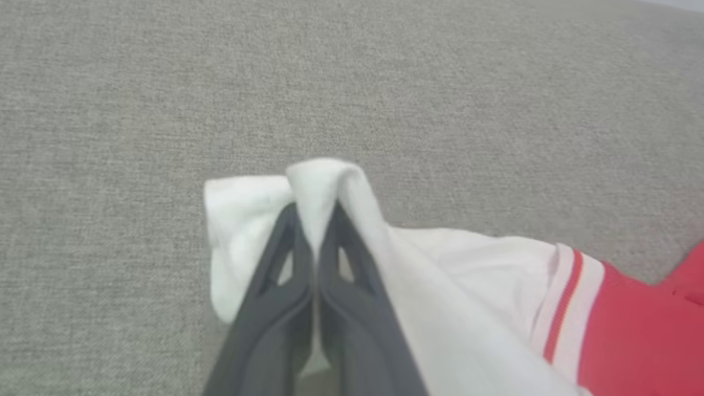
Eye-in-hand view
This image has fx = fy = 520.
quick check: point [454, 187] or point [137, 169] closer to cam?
point [137, 169]
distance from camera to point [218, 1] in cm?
It's roughly 26.2 centimeters from the lens.
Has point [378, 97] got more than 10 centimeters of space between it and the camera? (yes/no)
Yes.
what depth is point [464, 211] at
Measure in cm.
Around 20.2 centimeters.
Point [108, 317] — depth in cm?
Roughly 14.4 centimeters from the viewpoint.
